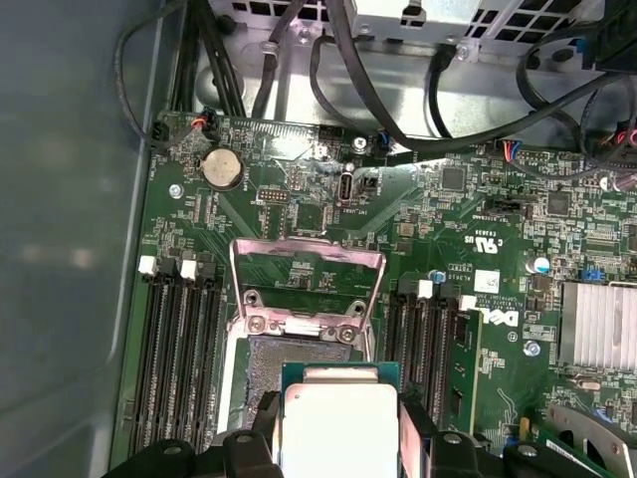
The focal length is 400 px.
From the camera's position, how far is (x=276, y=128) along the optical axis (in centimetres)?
21.3

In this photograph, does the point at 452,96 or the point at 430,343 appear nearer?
the point at 430,343

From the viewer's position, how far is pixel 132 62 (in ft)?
0.607

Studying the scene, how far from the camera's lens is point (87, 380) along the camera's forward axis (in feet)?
0.574

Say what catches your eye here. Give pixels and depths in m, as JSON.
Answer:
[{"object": "socket", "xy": [289, 355], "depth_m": 0.202}, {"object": "cpu", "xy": [338, 423], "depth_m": 0.146}]

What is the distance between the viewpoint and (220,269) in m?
0.207

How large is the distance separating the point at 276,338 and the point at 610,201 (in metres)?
0.194

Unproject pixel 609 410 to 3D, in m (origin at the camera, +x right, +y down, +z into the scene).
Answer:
(0.153, 0.087, 0.204)

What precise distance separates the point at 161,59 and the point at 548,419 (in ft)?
0.881

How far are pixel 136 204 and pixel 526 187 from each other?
0.207m

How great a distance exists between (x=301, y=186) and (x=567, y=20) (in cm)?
16.2

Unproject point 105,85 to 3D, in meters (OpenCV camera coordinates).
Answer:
(-0.090, -0.067, 0.165)

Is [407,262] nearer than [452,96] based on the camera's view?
Yes

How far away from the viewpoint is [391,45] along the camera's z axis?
0.758ft

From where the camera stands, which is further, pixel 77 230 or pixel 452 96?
pixel 452 96

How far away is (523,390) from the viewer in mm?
205

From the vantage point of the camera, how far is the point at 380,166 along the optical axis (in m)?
0.212

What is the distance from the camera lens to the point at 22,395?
13.5 centimetres
